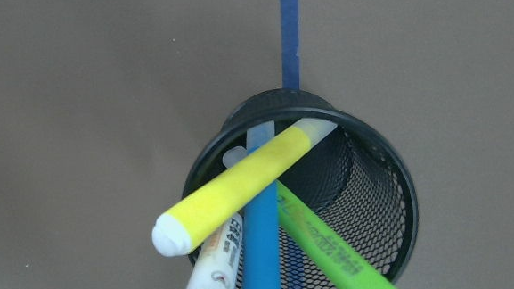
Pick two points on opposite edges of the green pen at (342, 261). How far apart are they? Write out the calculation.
True size ≈ 1.5 cm
Endpoints: (327, 276), (354, 251)
Size in pixels = √((354 − 327)² + (276 − 251)²) = 37 px
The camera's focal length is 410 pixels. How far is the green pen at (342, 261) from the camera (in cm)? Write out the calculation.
Distance = focal length × true size ÷ size in pixels = 410 × 1.5 ÷ 37 = 16.6 cm
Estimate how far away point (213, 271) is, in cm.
13.5
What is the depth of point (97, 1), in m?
0.237
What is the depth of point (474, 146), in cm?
23.9
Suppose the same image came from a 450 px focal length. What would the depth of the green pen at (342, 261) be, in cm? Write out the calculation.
Distance = focal length × true size ÷ size in pixels = 450 × 1.5 ÷ 37 = 18.2 cm
